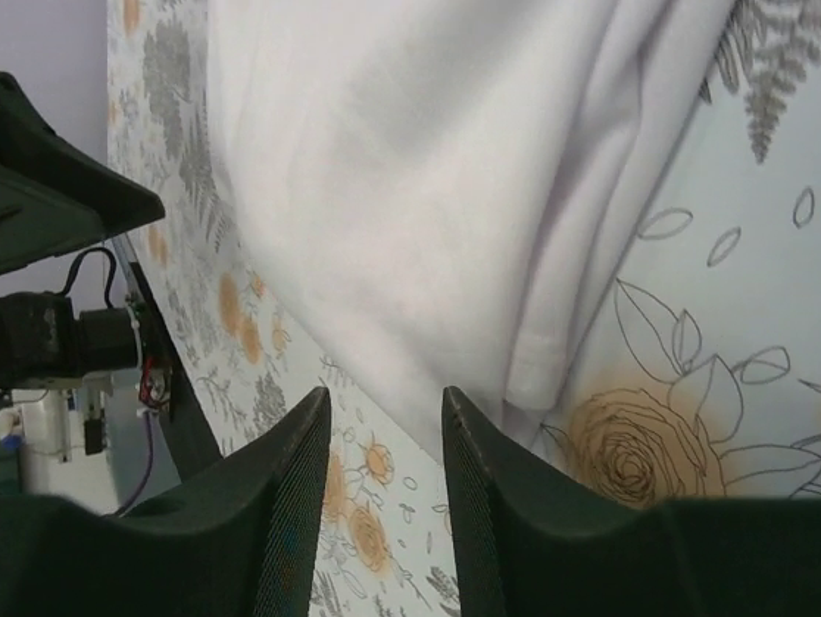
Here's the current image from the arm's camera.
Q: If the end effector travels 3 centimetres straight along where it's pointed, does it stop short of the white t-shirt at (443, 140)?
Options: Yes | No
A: Yes
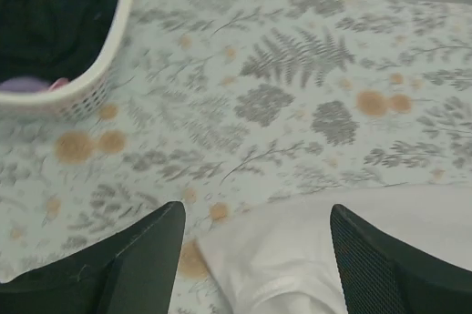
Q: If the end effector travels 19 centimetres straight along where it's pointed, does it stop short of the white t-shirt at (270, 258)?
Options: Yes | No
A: No
